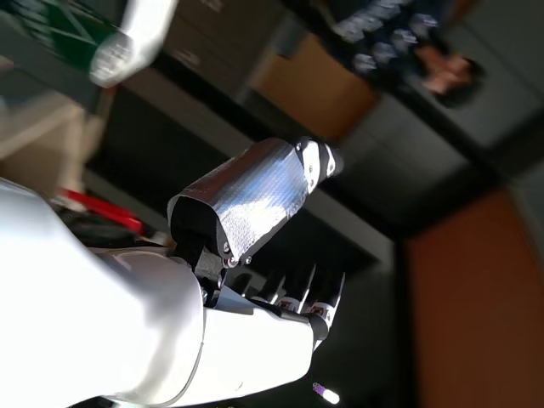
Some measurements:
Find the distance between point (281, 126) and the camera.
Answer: around 2.63 metres
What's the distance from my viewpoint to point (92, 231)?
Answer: around 1.29 metres
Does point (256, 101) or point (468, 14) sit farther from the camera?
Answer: point (256, 101)
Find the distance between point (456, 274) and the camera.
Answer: around 0.68 metres
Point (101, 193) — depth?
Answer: around 2.91 metres
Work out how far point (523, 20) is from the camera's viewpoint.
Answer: around 1.65 metres
